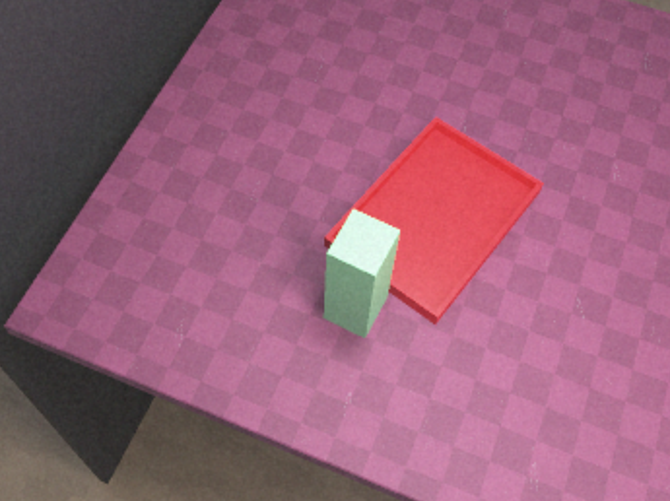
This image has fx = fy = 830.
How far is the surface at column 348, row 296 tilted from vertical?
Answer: around 0°
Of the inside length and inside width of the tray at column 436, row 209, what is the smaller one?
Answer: around 17.1 cm
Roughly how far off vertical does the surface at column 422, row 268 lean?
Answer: around 90°
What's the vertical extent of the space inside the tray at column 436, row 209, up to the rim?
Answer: around 1.8 cm
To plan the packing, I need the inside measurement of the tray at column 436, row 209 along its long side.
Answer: around 24.9 cm
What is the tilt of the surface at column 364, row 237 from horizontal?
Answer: around 0°
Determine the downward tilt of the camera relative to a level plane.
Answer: around 62°
